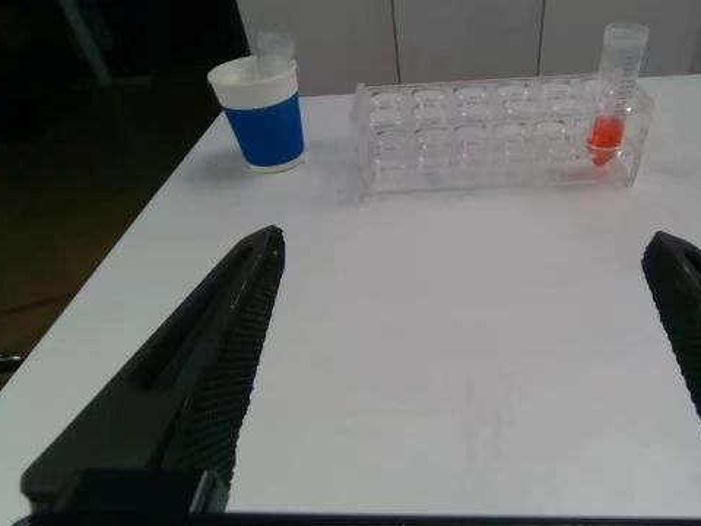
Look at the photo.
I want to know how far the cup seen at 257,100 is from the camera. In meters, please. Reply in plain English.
Seen from the camera, the cup seen at 257,100 lies at a depth of 0.406 meters.
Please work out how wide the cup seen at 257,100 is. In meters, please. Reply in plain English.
For the cup seen at 257,100, the width is 0.063 meters.
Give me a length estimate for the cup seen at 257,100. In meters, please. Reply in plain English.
Along its longest axis, the cup seen at 257,100 measures 0.109 meters.
